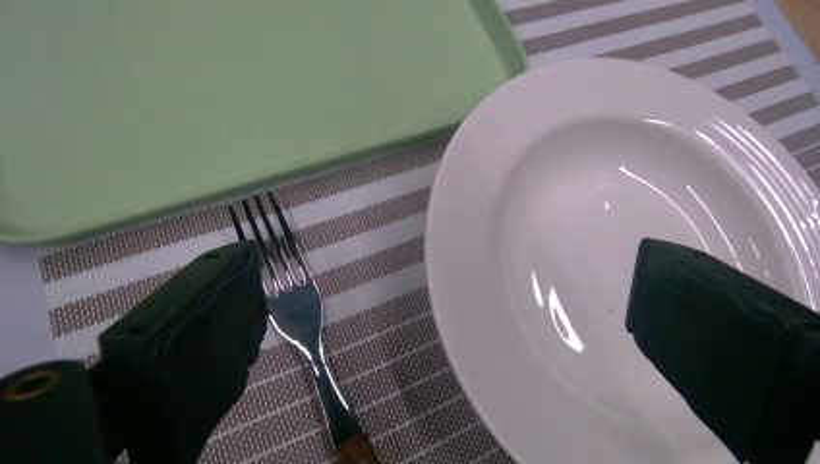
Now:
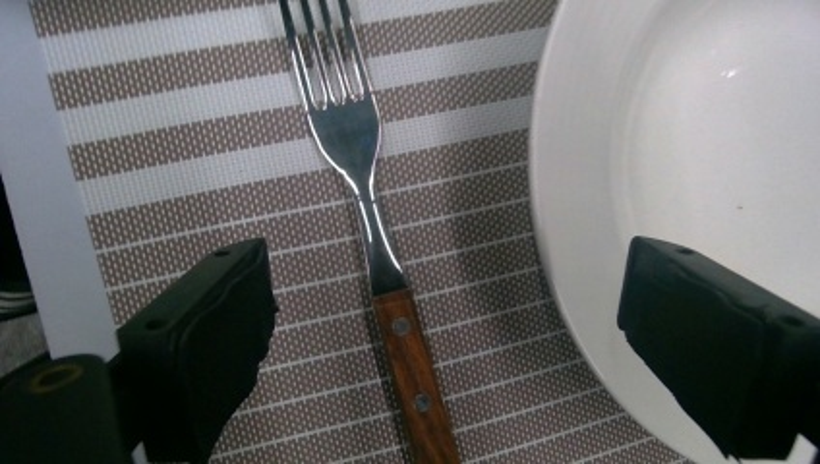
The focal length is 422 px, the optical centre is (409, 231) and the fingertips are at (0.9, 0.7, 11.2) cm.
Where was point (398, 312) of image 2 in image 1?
[357, 456]
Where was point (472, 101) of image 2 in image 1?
[390, 270]
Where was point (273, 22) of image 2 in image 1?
[231, 240]
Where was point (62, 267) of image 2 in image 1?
out of view
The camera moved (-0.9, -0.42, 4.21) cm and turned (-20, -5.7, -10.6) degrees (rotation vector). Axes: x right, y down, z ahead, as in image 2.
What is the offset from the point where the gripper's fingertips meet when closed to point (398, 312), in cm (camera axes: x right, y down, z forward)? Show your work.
Match in image 1: (357, 456)
Lens distortion: small
Without the rotation = (357, 456) rotated by (20, 5.7, 10.6) degrees = (380, 282)
Disparity in y = 282 - 312 = -30 px
Pixels from centre = 282 - 231 = 51 px
Depth = (focal length * move down - pixels from centre * move ahead) / disparity = (422 * (-0.42) - 51 * 4.21) / (-30) = (-177.24 - 214.71) / (-30) = -391.95 / (-30) = 13.1 cm
Right of the camera = (x - centre x) * depth / focal length = (398 - 409) * 13.1 / 422 = -0.3 cm
Down from the camera = (y - centre y) * depth / focal length = (312 - 231) * 13.1 / 422 = 2.5 cm
Offset = (right, down, depth) - fingertips = (-0.3, 2.5, 13.1) - (0.9, 0.7, 11.2) = (-1.2, 1.8, 1.9) cm
Between the fingers? no
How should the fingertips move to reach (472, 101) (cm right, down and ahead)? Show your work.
Match in image 1: (390, 270)
Lens distortion: small
Without the rotation = (390, 270) rotated by (20, 5.7, 10.6) degrees = (439, 121)
Disparity in x = 439 - 472 = -33 px
Pixels from centre = 439 - 409 = 30 px
Depth = (focal length * move right - pixels from centre * move ahead) / disparity = (422 * (-0.9) - 30 * 4.21) / (-33) = (-379.8 - 126.3) / (-33) = -506.1 / (-33) = 15.3 cm
Right of the camera = (x - centre x) * depth / focal length = (472 - 409) * 15.3 / 422 = 2.3 cm
Down from the camera = (y - centre y) * depth / focal length = (101 - 231) * 15.3 / 422 = -4.7 cm
Offset = (right, down, depth) - fingertips = (2.3, -4.7, 15.3) - (0.9, 0.7, 11.2) = (1.4, -5.4, 4.1) cm
Between the fingers? no
